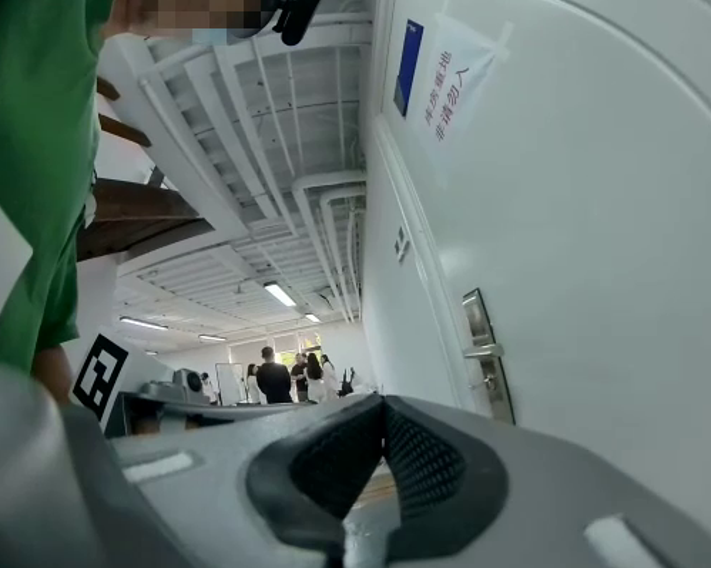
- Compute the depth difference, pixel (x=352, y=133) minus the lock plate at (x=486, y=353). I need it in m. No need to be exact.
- 0.87 m
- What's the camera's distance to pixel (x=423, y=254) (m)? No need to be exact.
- 0.59 m
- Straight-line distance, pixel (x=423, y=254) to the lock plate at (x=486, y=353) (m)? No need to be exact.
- 0.32 m
